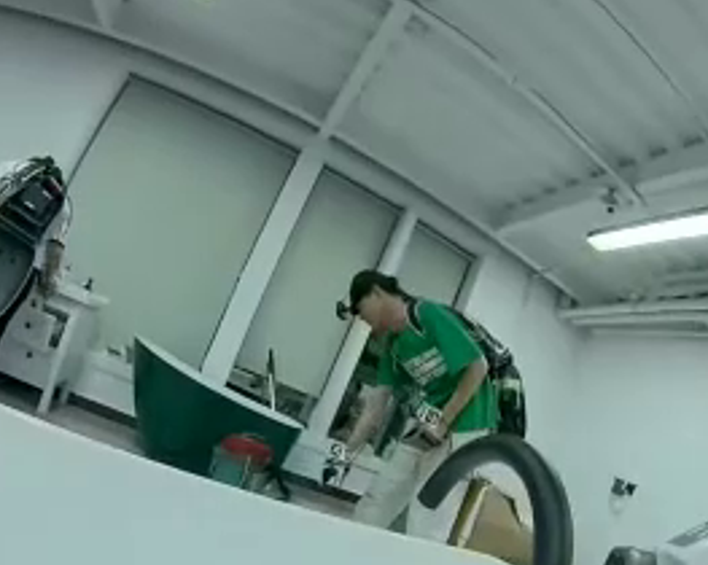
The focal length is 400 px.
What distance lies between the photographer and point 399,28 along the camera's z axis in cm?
226.7

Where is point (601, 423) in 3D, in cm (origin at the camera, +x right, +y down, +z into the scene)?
(243.4, 125.4, 342.4)

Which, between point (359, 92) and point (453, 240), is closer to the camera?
point (359, 92)

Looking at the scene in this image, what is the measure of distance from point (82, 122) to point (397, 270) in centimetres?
287.1

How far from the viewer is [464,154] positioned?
10.713ft

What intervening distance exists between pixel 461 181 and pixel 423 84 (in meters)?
1.05

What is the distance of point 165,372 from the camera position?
7.128 feet

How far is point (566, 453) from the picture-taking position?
11.793 feet

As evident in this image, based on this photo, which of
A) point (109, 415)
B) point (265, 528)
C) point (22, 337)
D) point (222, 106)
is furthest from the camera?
point (222, 106)

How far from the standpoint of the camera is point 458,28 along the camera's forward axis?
2.24 meters

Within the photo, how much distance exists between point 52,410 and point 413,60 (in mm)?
3242

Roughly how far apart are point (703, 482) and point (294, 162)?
13.866 ft

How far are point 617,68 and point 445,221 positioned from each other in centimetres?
207.1

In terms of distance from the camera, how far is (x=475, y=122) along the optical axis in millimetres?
2888

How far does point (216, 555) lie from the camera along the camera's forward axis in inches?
20.76

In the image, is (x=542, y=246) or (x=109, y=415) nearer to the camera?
(x=109, y=415)

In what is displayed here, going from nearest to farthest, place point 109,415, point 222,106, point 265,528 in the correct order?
point 265,528 → point 109,415 → point 222,106

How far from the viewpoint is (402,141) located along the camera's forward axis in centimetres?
343.4

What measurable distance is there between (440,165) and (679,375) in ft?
9.10

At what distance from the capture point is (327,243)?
11.652 feet

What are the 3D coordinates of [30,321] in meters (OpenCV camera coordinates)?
(-1.897, 0.122, 2.051)

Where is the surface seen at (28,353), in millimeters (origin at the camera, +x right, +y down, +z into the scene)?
(-2004, 322, 2100)
